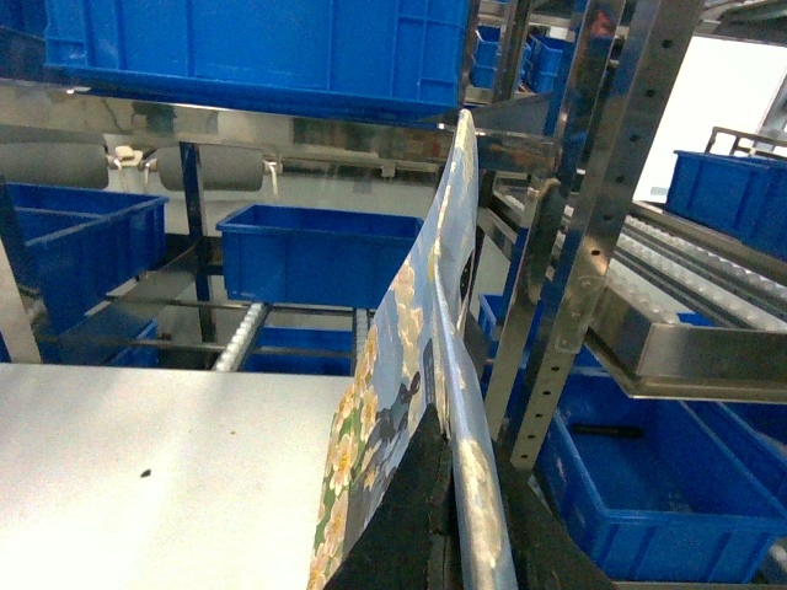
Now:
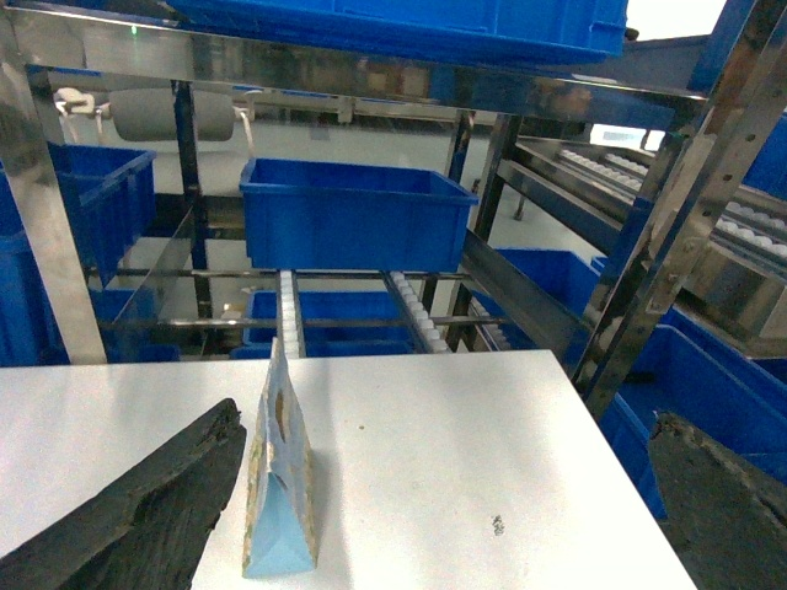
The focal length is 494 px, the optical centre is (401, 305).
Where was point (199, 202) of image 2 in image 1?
[203, 241]
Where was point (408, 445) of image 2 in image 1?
[271, 451]
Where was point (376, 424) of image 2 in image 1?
[250, 431]
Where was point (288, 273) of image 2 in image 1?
[258, 305]
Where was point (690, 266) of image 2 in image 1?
[591, 305]
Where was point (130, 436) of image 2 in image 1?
[35, 422]
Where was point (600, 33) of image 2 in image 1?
[430, 88]
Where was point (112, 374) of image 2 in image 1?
[42, 371]
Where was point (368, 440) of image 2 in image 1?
[235, 443]
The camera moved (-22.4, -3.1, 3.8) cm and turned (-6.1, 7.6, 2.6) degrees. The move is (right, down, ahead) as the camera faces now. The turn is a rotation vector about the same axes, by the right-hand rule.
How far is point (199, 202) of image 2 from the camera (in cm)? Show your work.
In image 1: (203, 241)
Lens distortion: small
Corrected for the turn = (203, 241) rotated by (6.1, -7.6, -2.6) degrees = (113, 192)
Disparity in x = 113 - 199 = -86 px
Pixels from centre = 113 - 401 = -288 px
Depth = (focal length * move right - pixels from centre * move ahead) / disparity = (494 * (-22.4) - (-288) * 3.8) / (-86) = (-11065.6 - (-1094.4)) / (-86) = -9971.2 / (-86) = 115.9 cm
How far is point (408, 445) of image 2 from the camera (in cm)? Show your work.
In image 1: (271, 451)
Lens distortion: small
Corrected for the turn = (271, 451) rotated by (6.1, -7.6, -2.6) degrees = (208, 408)
Disparity in x = 208 - 408 = -200 px
Pixels from centre = 208 - 401 = -193 px
Depth = (focal length * move right - pixels from centre * move ahead) / disparity = (494 * (-22.4) - (-193) * 3.8) / (-200) = (-11065.6 - (-733.4)) / (-200) = -10332.2 / (-200) = 51.7 cm
